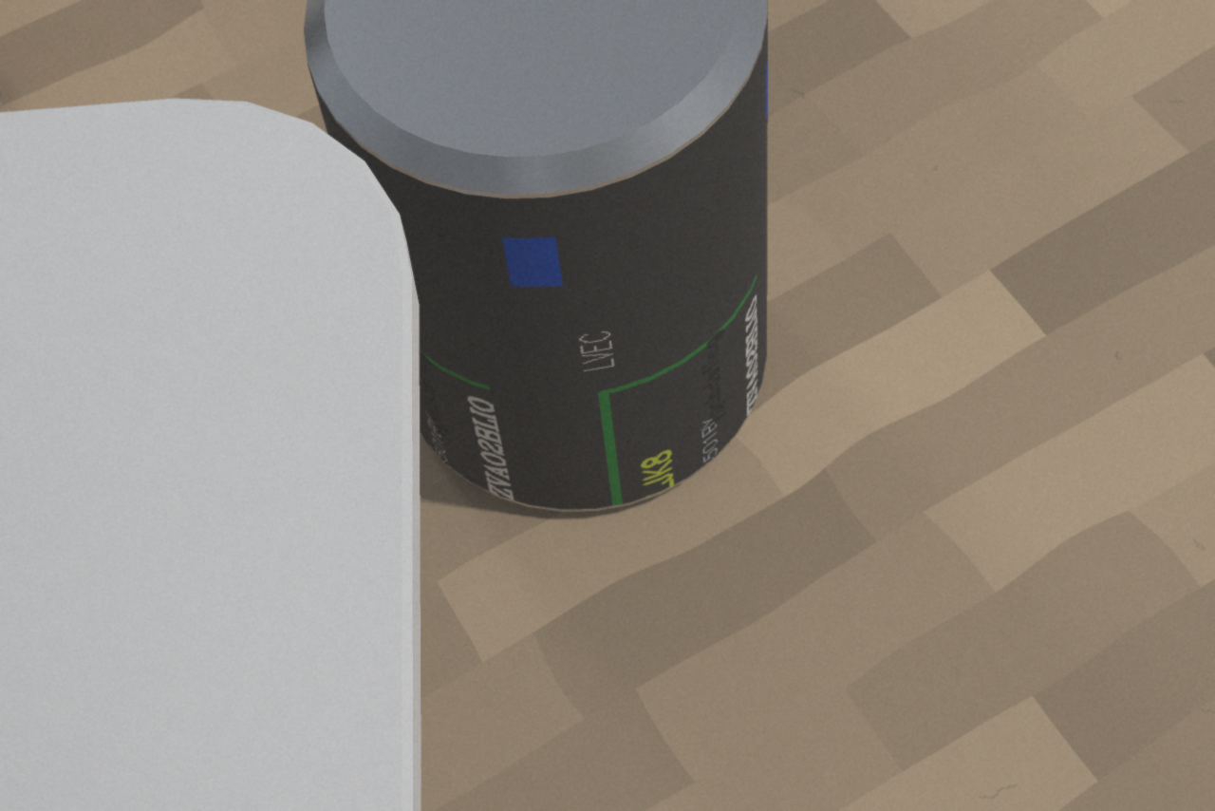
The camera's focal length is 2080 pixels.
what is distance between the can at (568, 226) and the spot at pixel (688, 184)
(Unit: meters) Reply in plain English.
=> roughly 0.02 meters
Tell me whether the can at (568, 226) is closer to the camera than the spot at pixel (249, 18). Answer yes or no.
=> yes
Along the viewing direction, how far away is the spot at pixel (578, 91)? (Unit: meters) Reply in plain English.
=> I'd say 0.32 meters.
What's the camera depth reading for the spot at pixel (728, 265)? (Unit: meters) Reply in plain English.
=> Its depth is about 0.35 meters.
